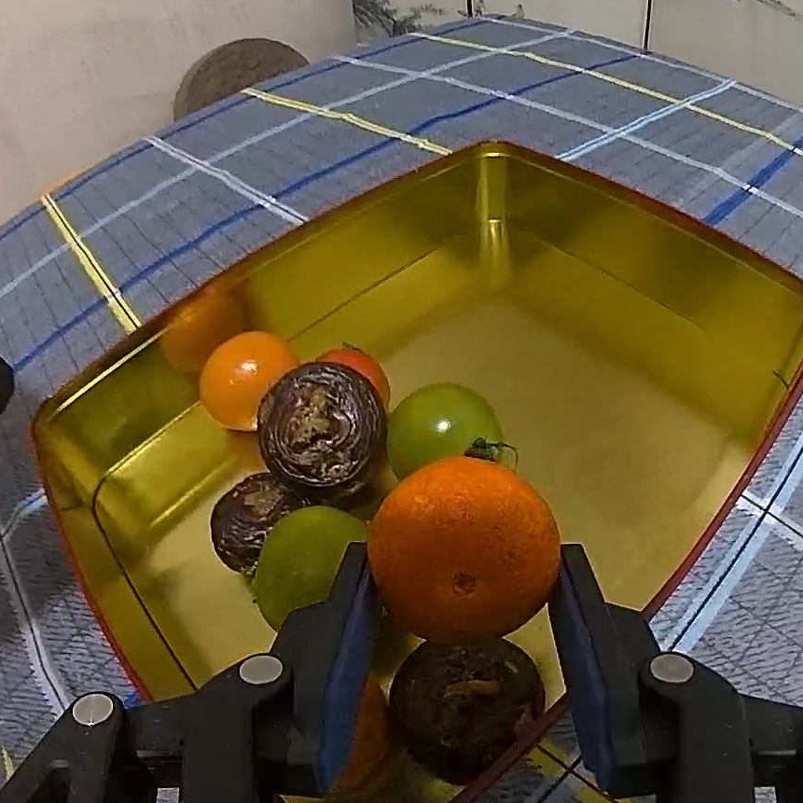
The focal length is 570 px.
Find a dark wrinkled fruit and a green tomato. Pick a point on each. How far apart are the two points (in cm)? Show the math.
Dark wrinkled fruit: at (325, 413), depth ≈ 15.7 cm
Green tomato: at (433, 425), depth ≈ 16.4 cm
Difference in the image plane ≈ 3.0 cm
Depth difference = 16.4 - 15.7 = 0.7 cm
Straight-line distance = sqrt(difference in the image plane^2 + depth difference^2) = sqrt(3.0^2 + 0.7^2) = 3.1 cm
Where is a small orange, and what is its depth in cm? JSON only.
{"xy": [236, 375], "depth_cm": 18.6}
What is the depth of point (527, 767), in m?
0.13
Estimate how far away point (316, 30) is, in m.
1.45
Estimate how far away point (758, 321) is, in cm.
20.3
